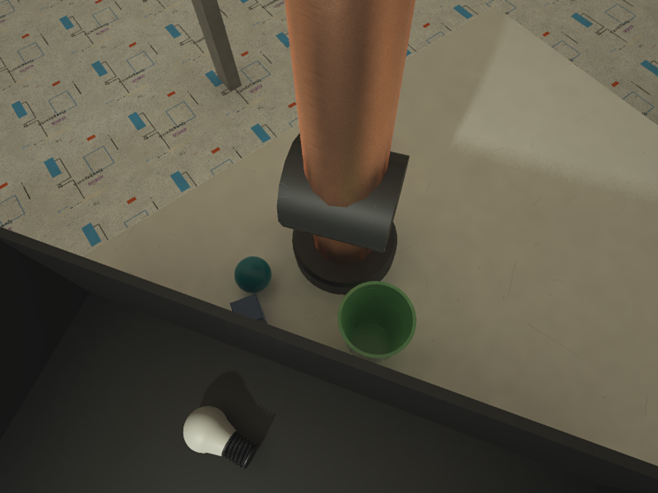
[INFO] the ball at (252, 274) z-depth: 48.2 cm
[INFO] measured depth of the bulb at (217, 436): 41.7 cm
[INFO] the surface at (357, 179) to the surface at (62, 468) straight line: 41.9 cm
[INFO] the cup at (376, 320)/the surface at (596, 177) closer to camera: The cup at (376, 320)
[INFO] depth to the surface at (357, 179): 33.7 cm
[INFO] estimated depth of the surface at (62, 468): 44.4 cm
